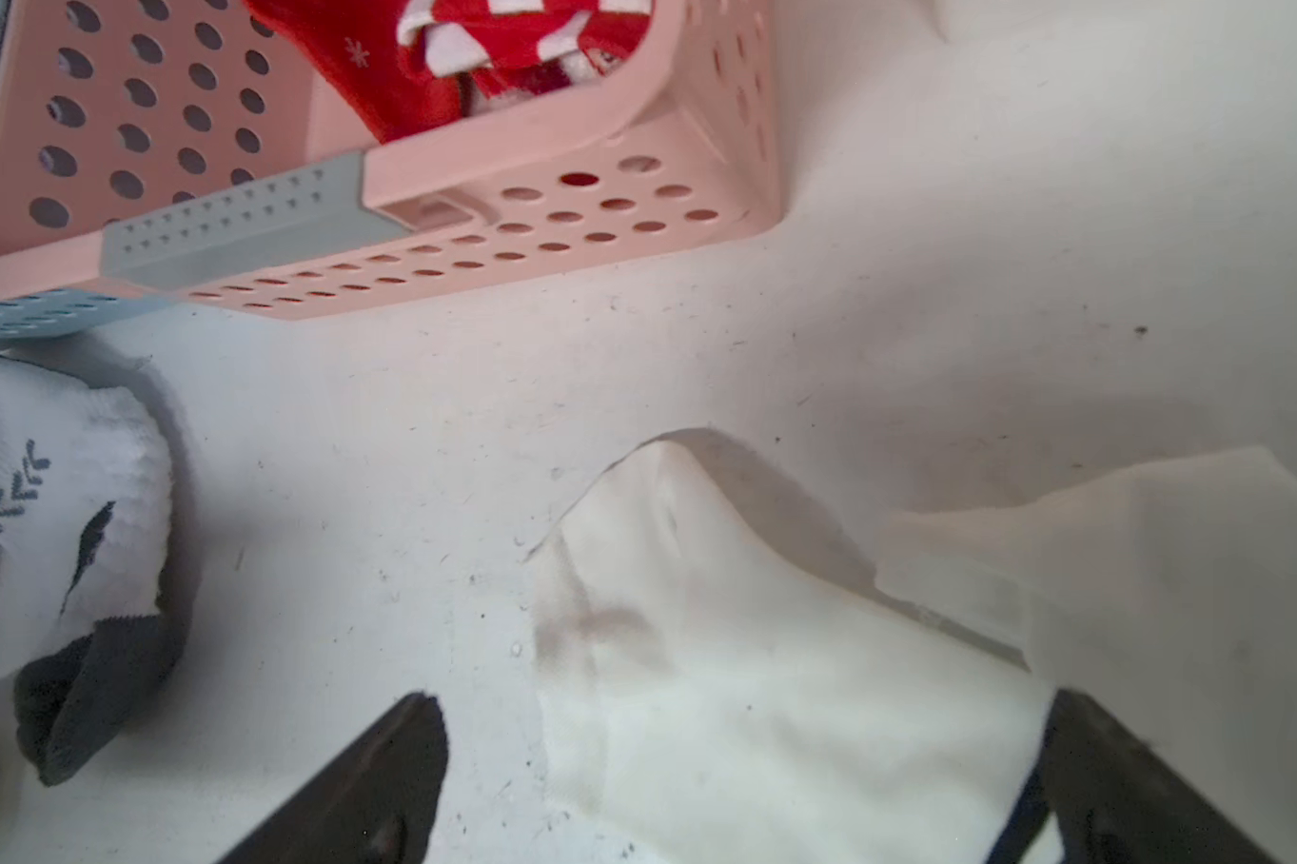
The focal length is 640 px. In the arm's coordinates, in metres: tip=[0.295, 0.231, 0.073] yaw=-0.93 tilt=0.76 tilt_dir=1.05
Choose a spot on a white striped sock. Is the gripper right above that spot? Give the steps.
White striped sock: at (762, 716)
Going straight down, the gripper lands at: (838, 645)
Offset right in the image ≈ -0.020 m
Offset up in the image ≈ -0.018 m
Image right, in the arm's axes = (cos(yaw), sin(yaw)) = (cos(-0.93), sin(-0.93)) = (0.598, -0.802)
Image up, in the arm's axes = (-sin(yaw), cos(yaw)) = (0.802, 0.598)
Move = offset right * image right + offset up * image up = -0.020 * (0.598, -0.802) + (-0.018) * (0.802, 0.598) = (-0.026, 0.005) m
Target = tip + move = (0.295, 0.231) + (-0.026, 0.005) = (0.269, 0.236) m
Distance to move = sqrt((-0.026)^2 + 0.005^2) = 0.026 m
Lined up (within 0.02 m)? 0.026 >= 0.02, so no
